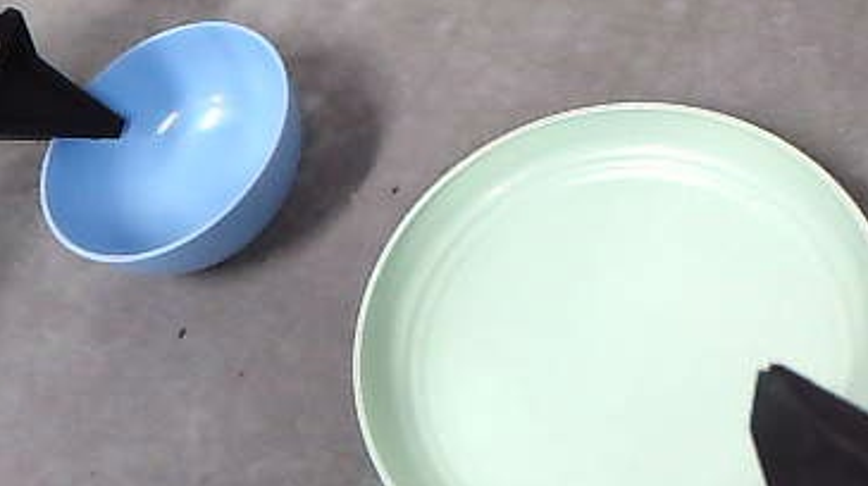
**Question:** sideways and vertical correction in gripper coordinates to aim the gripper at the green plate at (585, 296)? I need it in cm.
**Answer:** 9 cm right, 14 cm down

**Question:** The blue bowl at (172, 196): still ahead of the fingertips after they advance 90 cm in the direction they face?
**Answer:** No

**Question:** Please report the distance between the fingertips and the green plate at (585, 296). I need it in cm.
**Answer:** 32 cm

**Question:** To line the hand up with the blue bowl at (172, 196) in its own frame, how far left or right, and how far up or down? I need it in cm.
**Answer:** 9 cm left, 15 cm down

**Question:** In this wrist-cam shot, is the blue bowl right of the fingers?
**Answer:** No

